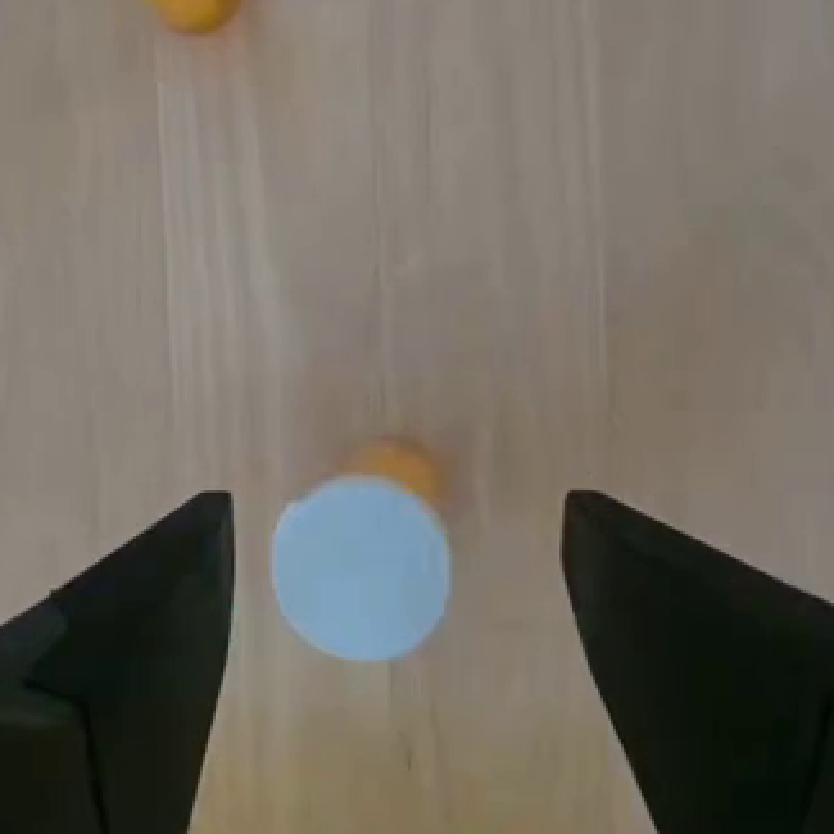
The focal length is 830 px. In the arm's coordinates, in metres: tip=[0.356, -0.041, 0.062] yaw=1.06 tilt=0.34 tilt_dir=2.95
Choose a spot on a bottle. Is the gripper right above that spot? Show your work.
Bottle: pixel (363, 570)
Going straight down, the gripper lands at: (406, 519)
Gap right in the picture ~ -0.006 m
Gap up in the picture ~ -0.007 m
Picture right, in the arm's axes = (cos(yaw), sin(yaw)) = (cos(1.06), sin(1.06)) = (0.489, 0.872)
Picture up, in the arm's axes = (-sin(yaw), cos(yaw)) = (-0.872, 0.489)
Move = gap right * picture right + gap up * picture up = -0.006 * (0.489, 0.872) + (-0.007) * (-0.872, 0.489) = (0.003, -0.009) m
Goal = tip + move = (0.356, -0.041) + (0.003, -0.009) = (0.359, -0.050) m
Length of the move = sqrt(0.003**2 + (-0.009)**2) = 0.009 m
Lined up (within 0.02 m)? 0.009 < 0.02, so yes
